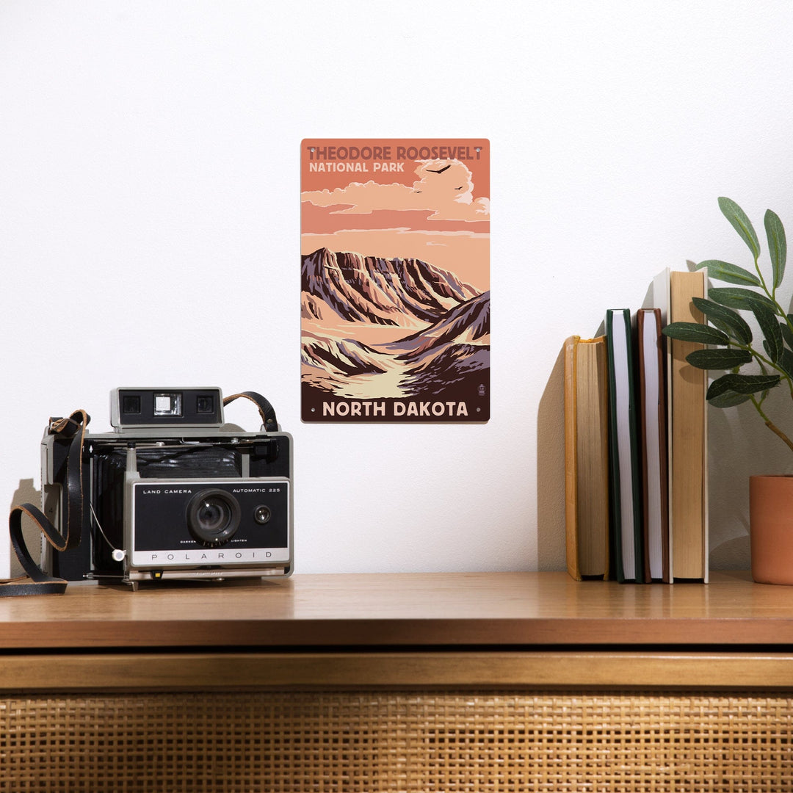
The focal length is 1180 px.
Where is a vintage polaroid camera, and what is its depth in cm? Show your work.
Location: (175, 493)
Opposite edges: (43, 497), (291, 485)
Size in the image = sqrt((291 - 43)^2 + (497 - 485)^2) = 248 px
Real size: about 18.4 cm
Depth = focal length * real size / size in the image = 1180 * 18.4 / 248 = 87.5 cm
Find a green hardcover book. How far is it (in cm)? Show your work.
Location: (625, 448)
Opposite edges: (617, 308), (630, 580)
Size in the image = sqrt((630 - 617)^2 + (580 - 308)^2) = 272 px
Real size: about 20.7 cm
Depth = focal length * real size / size in the image = 1180 * 20.7 / 272 = 89.8 cm
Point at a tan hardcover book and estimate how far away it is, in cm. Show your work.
Location: (687, 437)
Opposite edges: (685, 273), (690, 577)
Size in the image = sqrt((690 - 685)^2 + (577 - 273)^2) = 304 px
Real size: about 22.8 cm
Depth = focal length * real size / size in the image = 1180 * 22.8 / 304 = 88.5 cm
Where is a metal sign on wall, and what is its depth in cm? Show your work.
Location: (396, 279)
Opposite edges: (396, 141), (396, 419)
Size in the image = 419 - 141 = 278 px
Real size: about 23.1 cm
Depth = focal length * real size / size in the image = 1180 * 23.1 / 278 = 98.1 cm
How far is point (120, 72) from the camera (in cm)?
97.6
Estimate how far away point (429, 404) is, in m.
0.978
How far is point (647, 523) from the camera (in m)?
0.894
